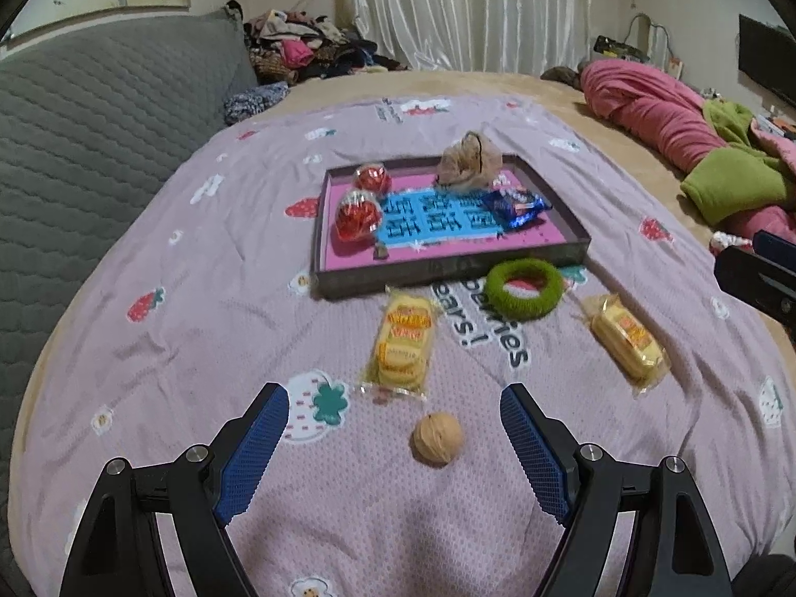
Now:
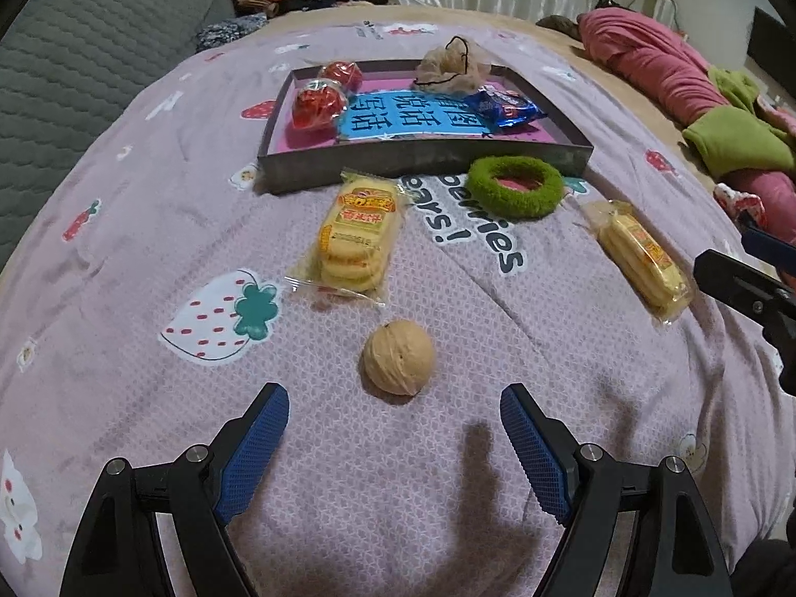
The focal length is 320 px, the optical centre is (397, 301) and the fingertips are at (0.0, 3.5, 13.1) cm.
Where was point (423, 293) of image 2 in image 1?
[454, 388]
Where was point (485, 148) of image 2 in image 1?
[500, 256]
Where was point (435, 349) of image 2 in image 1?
[463, 429]
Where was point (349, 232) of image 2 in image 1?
[399, 348]
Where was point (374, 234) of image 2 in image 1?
[417, 348]
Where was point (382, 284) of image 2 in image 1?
[424, 382]
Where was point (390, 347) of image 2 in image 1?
[433, 431]
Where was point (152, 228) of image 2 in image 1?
[223, 325]
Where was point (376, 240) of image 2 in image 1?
[419, 353]
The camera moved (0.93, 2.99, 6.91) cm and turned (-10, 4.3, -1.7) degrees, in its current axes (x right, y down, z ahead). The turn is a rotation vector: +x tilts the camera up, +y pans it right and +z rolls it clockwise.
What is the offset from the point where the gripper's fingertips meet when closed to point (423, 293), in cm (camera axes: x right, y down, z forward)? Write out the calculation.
Same point in image 1: (454, 388)
Lens distortion: too large to triangulate
Estimated depth ≈ 17.8 cm
Right of the camera = (x - centre x) * depth / focal length = (423 - 397) * 17.8 / 320 = 1.4 cm
Down from the camera = (y - centre y) * depth / focal length = (293 - 301) * 17.8 / 320 = -0.4 cm
Offset = (right, down, depth) - fingertips = (1.4, -0.4, 17.8) - (0.0, 3.5, 13.1) = (1.4, -3.9, 4.7) cm
Between the fingers? no
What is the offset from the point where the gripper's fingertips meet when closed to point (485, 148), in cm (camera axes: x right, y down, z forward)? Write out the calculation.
Same point in image 1: (500, 256)
Lens distortion: too large to triangulate
Estimated depth ≈ 23.4 cm
Right of the camera ≈ 7.3 cm
Down from the camera ≈ -12.6 cm
Offset = (right, down, depth) - fingertips = (7.3, -12.6, 23.4) - (0.0, 3.5, 13.1) = (7.3, -16.1, 10.3) cm
Between the fingers? no
